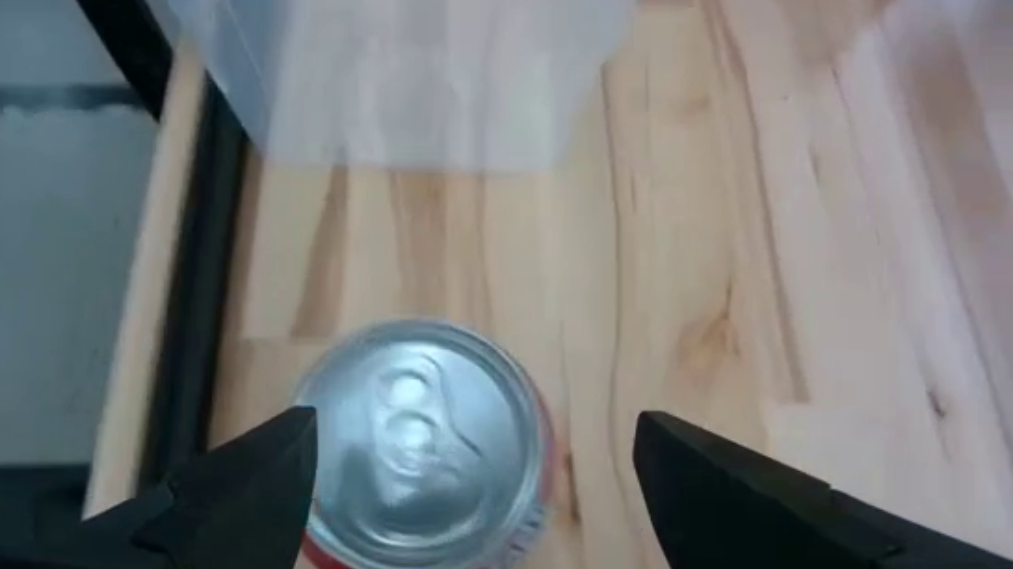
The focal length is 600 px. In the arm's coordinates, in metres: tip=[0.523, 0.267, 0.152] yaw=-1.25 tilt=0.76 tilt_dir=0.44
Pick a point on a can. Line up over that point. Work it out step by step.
Can: at (434, 428)
Spot straight below the gripper: (483, 453)
Error right in the image: about -0.010 m
Error up in the image: about 0.005 m
Image right, in the arm's axes = (cos(yaw), sin(yaw)) = (cos(-1.25), sin(-1.25)) = (0.315, -0.949)
Image up, in the arm's axes = (-sin(yaw), cos(yaw)) = (0.949, 0.315)
Move = error right * image right + error up * image up = -0.010 * (0.315, -0.949) + 0.005 * (0.949, 0.315) = (0.002, 0.011) m
New position = tip + move = (0.523, 0.267) + (0.002, 0.011) = (0.525, 0.278) m
Length of the move = sqrt(0.002^2 + 0.011^2) = 0.011 m
Lined up to begin with (within 0.02 m)? 0.011 < 0.02, so yes
